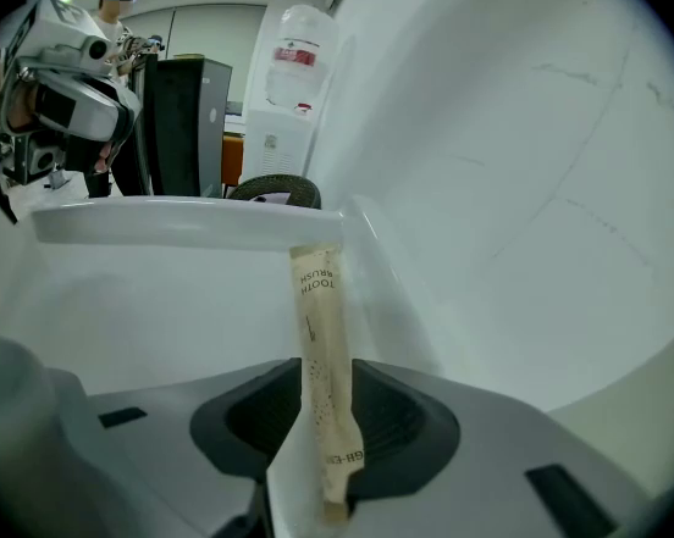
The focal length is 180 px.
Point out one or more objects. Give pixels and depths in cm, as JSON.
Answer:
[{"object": "packet", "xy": [321, 347], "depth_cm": 12.8}]

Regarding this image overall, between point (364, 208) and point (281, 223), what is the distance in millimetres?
101

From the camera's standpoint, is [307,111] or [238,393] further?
[307,111]

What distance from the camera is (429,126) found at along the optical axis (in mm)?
142

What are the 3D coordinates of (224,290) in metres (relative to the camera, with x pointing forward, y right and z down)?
(0.139, -0.094, 0.019)

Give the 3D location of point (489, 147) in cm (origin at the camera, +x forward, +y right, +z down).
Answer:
(9.1, 10.4, -8.3)

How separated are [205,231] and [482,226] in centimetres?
23.4

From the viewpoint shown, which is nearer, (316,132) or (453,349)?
(453,349)

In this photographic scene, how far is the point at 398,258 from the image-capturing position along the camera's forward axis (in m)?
0.172

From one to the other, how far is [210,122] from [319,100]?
0.574 metres

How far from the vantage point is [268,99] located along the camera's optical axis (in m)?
0.611

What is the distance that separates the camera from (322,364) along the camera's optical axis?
0.406 ft

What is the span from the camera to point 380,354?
131mm

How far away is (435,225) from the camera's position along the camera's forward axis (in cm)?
14.0

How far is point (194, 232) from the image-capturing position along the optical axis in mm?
154

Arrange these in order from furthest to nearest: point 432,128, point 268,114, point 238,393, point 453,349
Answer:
point 268,114 > point 432,128 > point 453,349 > point 238,393

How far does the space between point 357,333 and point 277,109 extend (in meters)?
0.907

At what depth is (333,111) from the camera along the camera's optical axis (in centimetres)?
50.5
